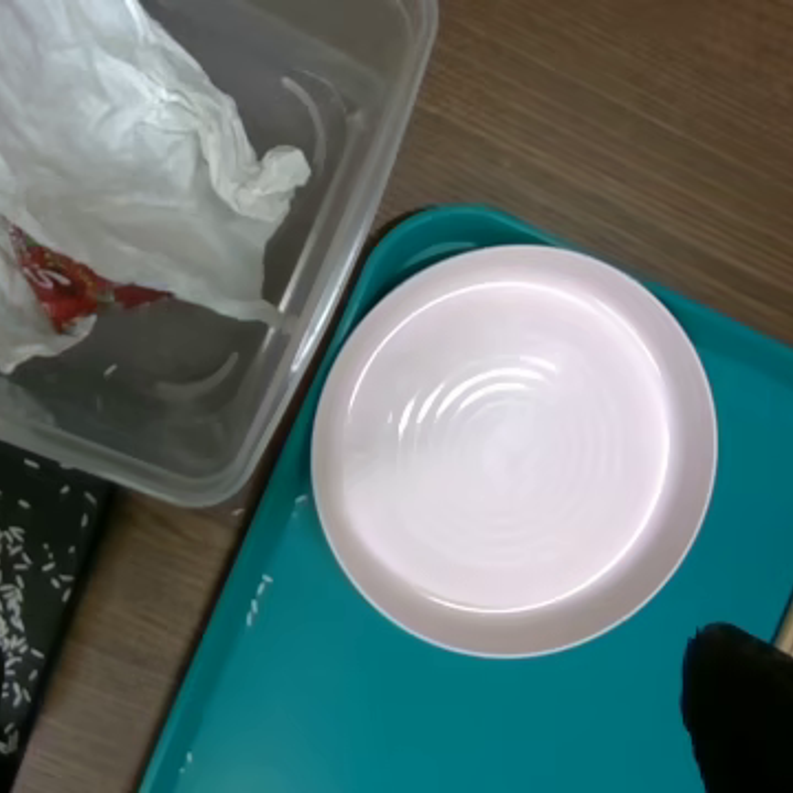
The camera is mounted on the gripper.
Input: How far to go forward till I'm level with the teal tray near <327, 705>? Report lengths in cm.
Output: Approximately 17.3 cm
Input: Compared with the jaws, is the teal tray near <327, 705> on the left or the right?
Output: Left
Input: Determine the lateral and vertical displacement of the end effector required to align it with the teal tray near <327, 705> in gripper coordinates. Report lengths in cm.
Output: Left by 1.0 cm / down by 21.2 cm
